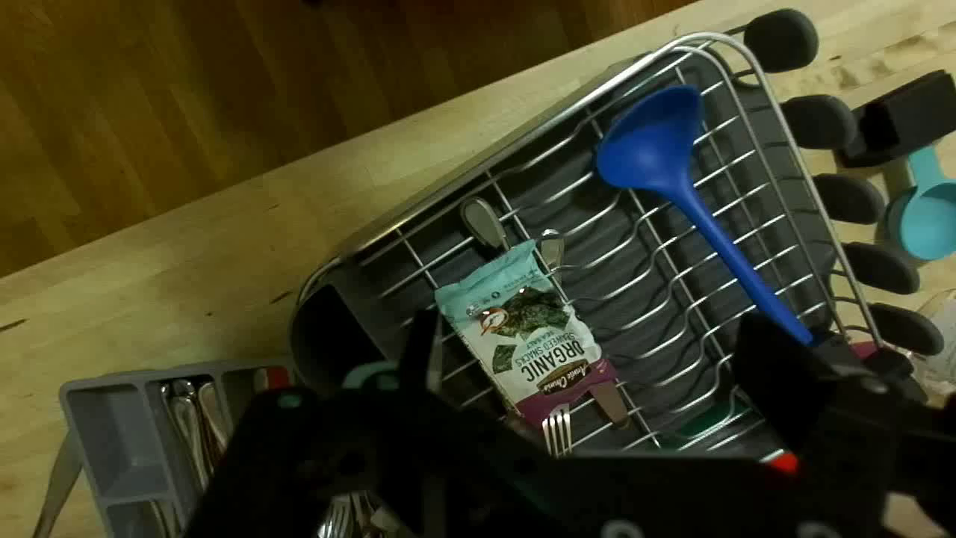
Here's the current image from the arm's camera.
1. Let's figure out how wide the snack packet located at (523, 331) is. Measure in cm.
Looks like 8.0 centimeters.
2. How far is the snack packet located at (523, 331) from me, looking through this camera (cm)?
I'd estimate 41.6 centimeters.
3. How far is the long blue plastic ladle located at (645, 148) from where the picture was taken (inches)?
Roughly 16.5 inches from the viewpoint.
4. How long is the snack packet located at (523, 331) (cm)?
About 13.0 centimeters, I think.
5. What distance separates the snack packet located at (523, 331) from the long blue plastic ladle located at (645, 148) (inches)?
Around 6.6 inches.
